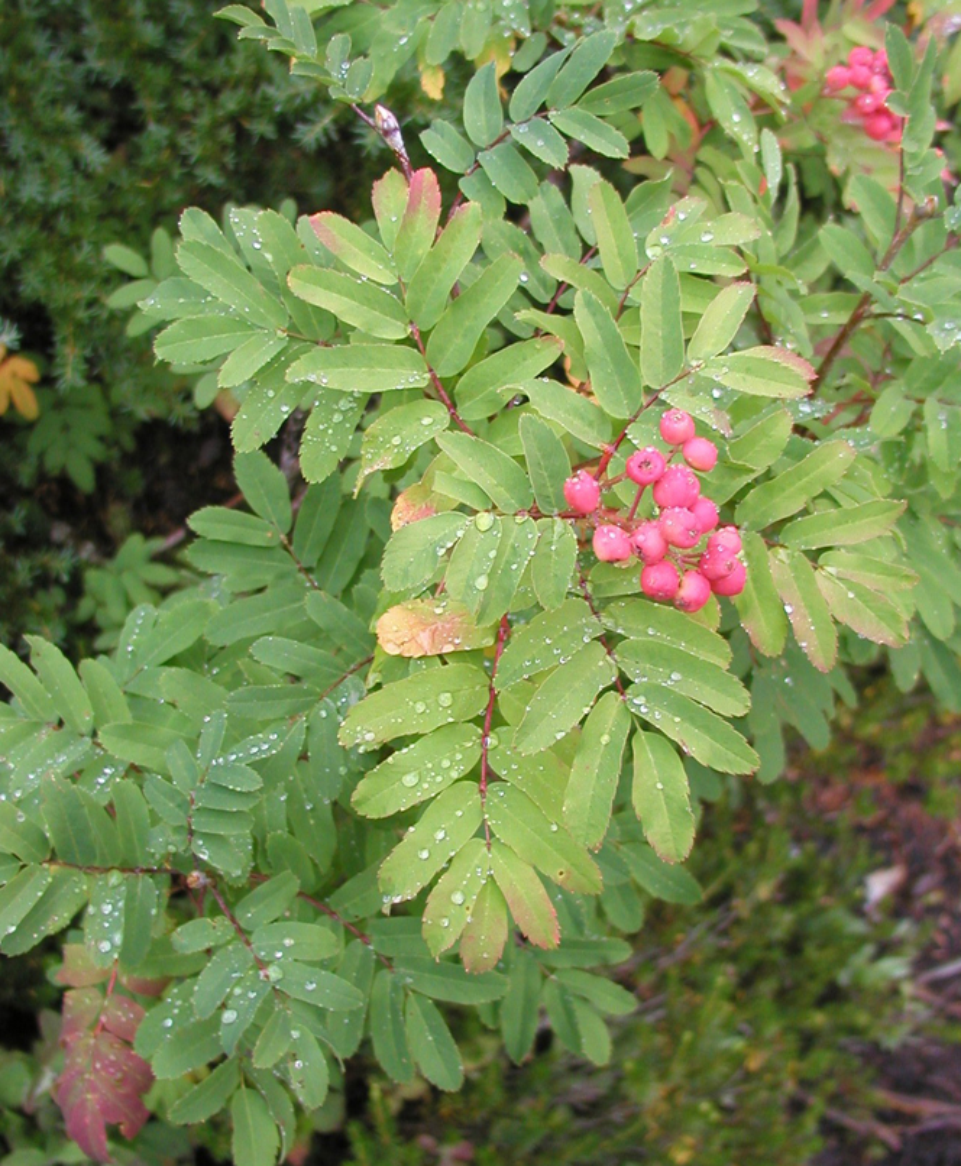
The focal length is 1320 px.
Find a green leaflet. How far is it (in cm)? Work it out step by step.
Position in the image: (597, 771)
Edge pixels: (582, 844), (612, 692)
Size in pixels = √((612 - 582)² + (844 - 692)²) = 155 px
Actual size ≈ 3.0 cm
Depth = focal length · actual size / size in pixels = 1320 · 3.0 / 155 = 25.5 cm
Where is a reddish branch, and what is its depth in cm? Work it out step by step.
Position in the image: (491, 713)
Edge pixels: (488, 847), (502, 615)
Size in pixels = √((502 - 488)² + (847 - 615)²) = 232 px
Actual size ≈ 4.9 cm
Depth = focal length · actual size / size in pixels = 1320 · 4.9 / 232 = 27.9 cm
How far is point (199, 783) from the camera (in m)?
0.29
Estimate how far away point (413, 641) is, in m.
0.28
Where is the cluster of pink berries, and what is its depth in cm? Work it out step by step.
Position in the image: (669, 521)
Edge pixels: (637, 452), (704, 603)
Size in pixels = √((704 - 637)² + (603 - 452)²) = 165 px
Actual size ≈ 3.2 cm
Depth = focal length · actual size / size in pixels = 1320 · 3.2 / 165 = 25.6 cm
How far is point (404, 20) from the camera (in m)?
0.34
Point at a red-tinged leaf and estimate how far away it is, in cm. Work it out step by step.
Position in the image: (102, 1091)
Edge pixels: (99, 1160), (104, 1030)
Size in pixels = √((104 - 99)² + (1160 - 1030)²) = 130 px
Actual size ≈ 3.2 cm
Depth = focal length · actual size / size in pixels = 1320 · 3.2 / 130 = 32.5 cm
